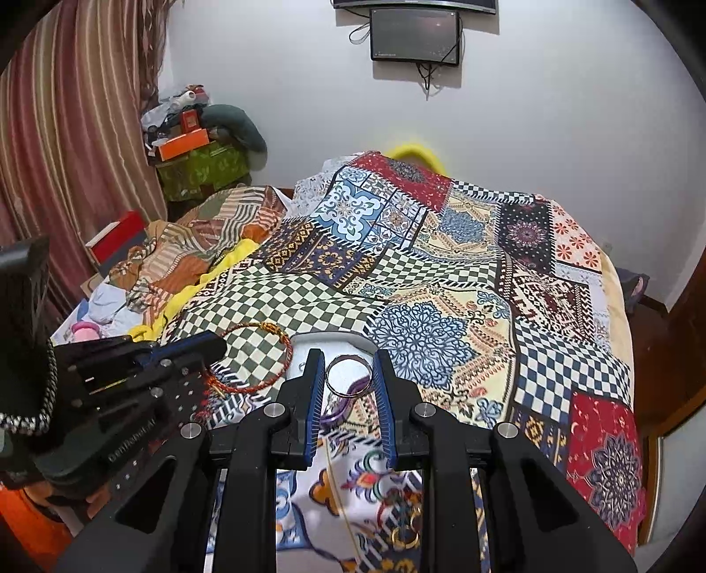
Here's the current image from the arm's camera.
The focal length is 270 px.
Operator: Camera-to-spot at pixel (504, 397) range? Use a full sentence.
Robot: The depth of the spot at pixel (504, 397) is 202 mm.
Operator: Camera-to-spot at pixel (570, 258) range? Use a full sentence.
Robot: The depth of the spot at pixel (570, 258) is 433 mm.
Operator: Camera-to-spot at pixel (533, 164) range? Use a full sentence.
Robot: The depth of the spot at pixel (533, 164) is 958 mm.
